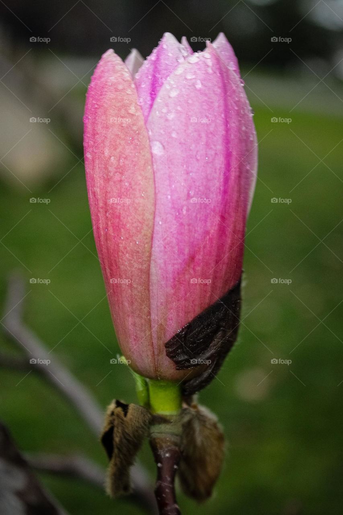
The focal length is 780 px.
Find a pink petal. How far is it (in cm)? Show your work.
Location: (203, 175)
Opposite edges: (162, 368), (211, 46)
Apparent span = √((211 - 162)² + (368 - 46)²) = 326 px
True span ≈ 6.4 cm
Distance from the camera = focal length × true span / apparent span = 780 × 6.4 / 326 = 15.3 cm
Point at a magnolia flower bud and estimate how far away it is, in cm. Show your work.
Location: (171, 203)
Opposite edges: (166, 33), (187, 391)
Apparent span = √((187 - 166)² + (391 - 33)²) = 359 px
True span ≈ 7.1 cm
Distance from the camera = focal length × true span / apparent span = 780 × 7.1 / 359 = 15.4 cm
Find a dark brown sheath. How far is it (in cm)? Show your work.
Location: (206, 339)
Opposite edges: (183, 393), (239, 281)
Apparent span = √((239 - 183)² + (393 - 281)²) = 125 px
True span ≈ 2.6 cm
Distance from the camera = focal length × true span / apparent span = 780 × 2.6 / 125 = 16.2 cm
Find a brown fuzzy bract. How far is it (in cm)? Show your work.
Location: (200, 452)
Opposite edges: (199, 500), (201, 406)
Apparent span = √((201 - 199)² + (500 - 406)²) = 94 px
True span ≈ 2.2 cm
Distance from the camera = focal length × true span / apparent span = 780 × 2.2 / 94 = 18.3 cm
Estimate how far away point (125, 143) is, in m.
0.151
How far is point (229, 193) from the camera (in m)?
0.154
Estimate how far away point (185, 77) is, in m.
0.153
